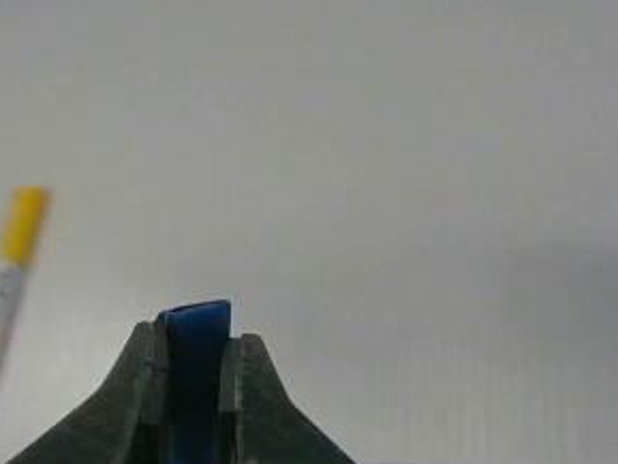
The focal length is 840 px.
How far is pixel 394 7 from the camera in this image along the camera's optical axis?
1.284 ft

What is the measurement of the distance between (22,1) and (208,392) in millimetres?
405

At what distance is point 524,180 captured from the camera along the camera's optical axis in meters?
0.33

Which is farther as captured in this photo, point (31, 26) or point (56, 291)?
point (31, 26)

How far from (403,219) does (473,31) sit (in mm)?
93

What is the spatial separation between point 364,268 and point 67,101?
0.20 meters

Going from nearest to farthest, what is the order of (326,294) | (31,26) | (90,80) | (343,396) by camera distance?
(343,396) → (326,294) → (90,80) → (31,26)

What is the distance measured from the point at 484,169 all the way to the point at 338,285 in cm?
7.3

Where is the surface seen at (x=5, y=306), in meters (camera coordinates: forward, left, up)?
(0.380, 0.141, -0.035)

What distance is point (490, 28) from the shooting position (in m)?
0.37

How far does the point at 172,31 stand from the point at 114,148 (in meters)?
0.07

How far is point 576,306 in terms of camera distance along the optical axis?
0.30 m

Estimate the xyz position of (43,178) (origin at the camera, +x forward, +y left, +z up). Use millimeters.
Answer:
(414, 134, 27)

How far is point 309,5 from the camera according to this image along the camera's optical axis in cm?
40.9

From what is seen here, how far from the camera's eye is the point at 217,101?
400 mm

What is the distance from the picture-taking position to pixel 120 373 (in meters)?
0.12

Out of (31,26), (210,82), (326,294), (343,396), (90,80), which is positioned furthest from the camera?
(31,26)

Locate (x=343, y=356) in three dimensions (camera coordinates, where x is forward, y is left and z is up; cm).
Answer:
(32.3, -1.3, -4.7)

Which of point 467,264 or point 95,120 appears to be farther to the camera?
point 95,120

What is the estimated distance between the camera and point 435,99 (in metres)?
0.36

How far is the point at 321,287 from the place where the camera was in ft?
1.11

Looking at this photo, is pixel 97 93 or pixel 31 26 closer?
pixel 97 93

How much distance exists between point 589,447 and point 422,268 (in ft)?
0.29
